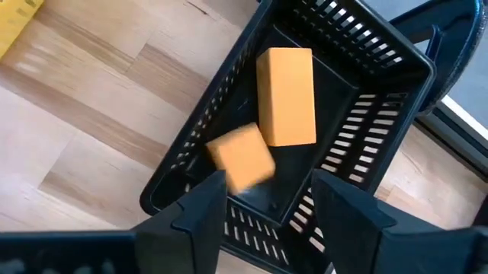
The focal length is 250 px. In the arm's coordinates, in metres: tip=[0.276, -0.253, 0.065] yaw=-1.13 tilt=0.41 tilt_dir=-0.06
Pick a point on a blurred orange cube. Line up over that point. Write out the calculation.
Blurred orange cube: at (243, 155)
Going straight down, the gripper lands at: (251, 167)
Gap right in the picture ≈ -0.006 m
Gap up in the picture ≈ 0.007 m
Picture right, in the arm's axes = (cos(yaw), sin(yaw)) = (cos(-1.13), sin(-1.13)) = (0.427, -0.904)
Picture up, in the arm's axes = (-sin(yaw), cos(yaw)) = (0.904, 0.427)
Move = gap right × picture right + gap up × picture up = -0.006 × (0.427, -0.904) + 0.007 × (0.904, 0.427) = (0.004, 0.008) m
Target = tip + move = (0.276, -0.253) + (0.004, 0.008) = (0.280, -0.245) m
Length of the move = √(0.004² + 0.008²) = 0.009 m
Lined up before moving (within 0.02 m)? 0.009 < 0.02, so yes
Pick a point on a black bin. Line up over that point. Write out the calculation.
Black bin: at (358, 130)
Going straight down, the gripper lands at: (251, 167)
Gap right in the picture ≈ 0.080 m
Gap up in the picture ≈ 0.023 m
Picture right, in the arm's axes = (cos(yaw), sin(yaw)) = (cos(-1.13), sin(-1.13)) = (0.427, -0.904)
Picture up, in the arm's axes = (-sin(yaw), cos(yaw)) = (0.904, 0.427)
Move = gap right × picture right + gap up × picture up = 0.080 × (0.427, -0.904) + 0.023 × (0.904, 0.427) = (0.055, -0.062) m
Target = tip + move = (0.276, -0.253) + (0.055, -0.062) = (0.331, -0.315) m
Length of the move = √(0.055² + (-0.062)²) = 0.083 m
Lined up before moving (within 0.02 m)? 0.083 ≥ 0.02, so no
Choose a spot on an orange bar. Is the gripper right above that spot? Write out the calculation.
Orange bar: at (286, 96)
Going straight down, the gripper lands at: (251, 167)
Gap right in the picture ≈ 0.021 m
Gap up in the picture ≈ 0.044 m
Picture right, in the arm's axes = (cos(yaw), sin(yaw)) = (cos(-1.13), sin(-1.13)) = (0.427, -0.904)
Picture up, in the arm's axes = (-sin(yaw), cos(yaw)) = (0.904, 0.427)
Move = gap right × picture right + gap up × picture up = 0.021 × (0.427, -0.904) + 0.044 × (0.904, 0.427) = (0.049, 0.000) m
Target = tip + move = (0.276, -0.253) + (0.049, 0.000) = (0.325, -0.253) m
Length of the move = √(0.049² + 0.000²) = 0.049 m
Lined up (within 0.02 m)? 0.049 ≥ 0.02, so no
